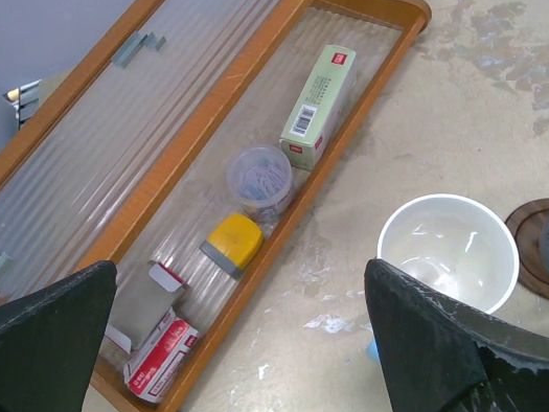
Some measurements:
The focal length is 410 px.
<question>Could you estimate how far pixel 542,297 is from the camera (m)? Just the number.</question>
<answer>0.332</answer>
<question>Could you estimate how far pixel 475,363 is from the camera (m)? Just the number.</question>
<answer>0.076</answer>
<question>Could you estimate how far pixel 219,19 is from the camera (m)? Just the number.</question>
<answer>0.318</answer>
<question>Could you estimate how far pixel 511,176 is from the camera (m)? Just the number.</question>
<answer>0.377</answer>
